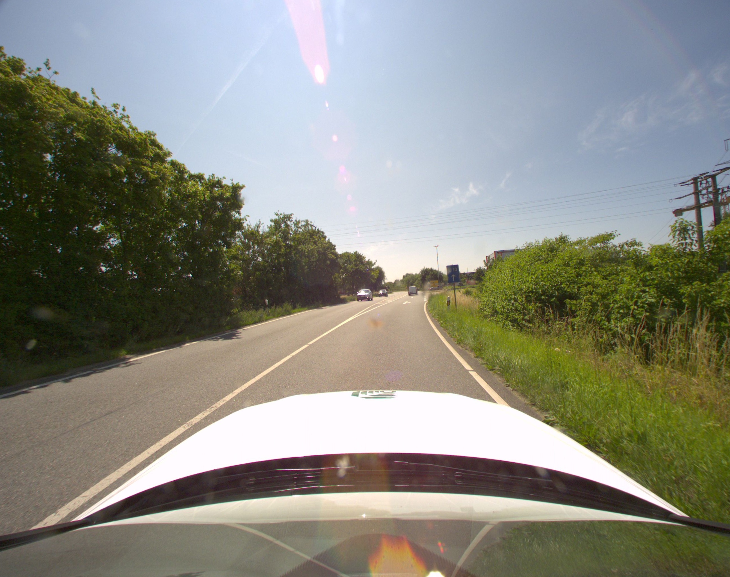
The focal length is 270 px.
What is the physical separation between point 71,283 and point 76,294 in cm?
32

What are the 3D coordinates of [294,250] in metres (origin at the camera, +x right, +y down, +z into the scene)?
(-6.53, -3.09, 23.49)

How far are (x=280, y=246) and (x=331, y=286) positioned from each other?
16700 millimetres

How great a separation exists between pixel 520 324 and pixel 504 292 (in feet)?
4.77

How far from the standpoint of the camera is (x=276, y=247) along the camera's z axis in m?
20.2

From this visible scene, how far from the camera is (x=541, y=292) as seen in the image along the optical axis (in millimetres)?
7885

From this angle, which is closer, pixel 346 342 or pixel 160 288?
pixel 346 342

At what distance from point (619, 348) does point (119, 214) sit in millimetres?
12865

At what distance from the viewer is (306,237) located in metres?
28.9

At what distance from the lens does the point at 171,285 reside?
10.8 m

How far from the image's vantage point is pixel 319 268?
31296mm

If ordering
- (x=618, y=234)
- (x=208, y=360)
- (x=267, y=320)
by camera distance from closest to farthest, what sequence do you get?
(x=208, y=360) → (x=618, y=234) → (x=267, y=320)

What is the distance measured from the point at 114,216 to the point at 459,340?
10783mm

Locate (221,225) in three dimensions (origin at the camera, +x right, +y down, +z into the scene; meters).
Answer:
(-6.47, -2.64, 11.89)

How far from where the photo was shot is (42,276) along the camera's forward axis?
711cm

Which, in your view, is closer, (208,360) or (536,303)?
(208,360)

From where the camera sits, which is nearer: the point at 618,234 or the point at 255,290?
the point at 618,234

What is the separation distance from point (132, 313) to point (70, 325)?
1789 millimetres

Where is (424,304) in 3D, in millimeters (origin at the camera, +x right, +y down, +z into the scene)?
(4408, 1457, 22301)

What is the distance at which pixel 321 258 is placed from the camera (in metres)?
28.6

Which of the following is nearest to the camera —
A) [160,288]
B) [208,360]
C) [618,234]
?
[208,360]

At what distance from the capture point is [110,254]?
860 centimetres

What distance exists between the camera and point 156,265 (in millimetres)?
10187
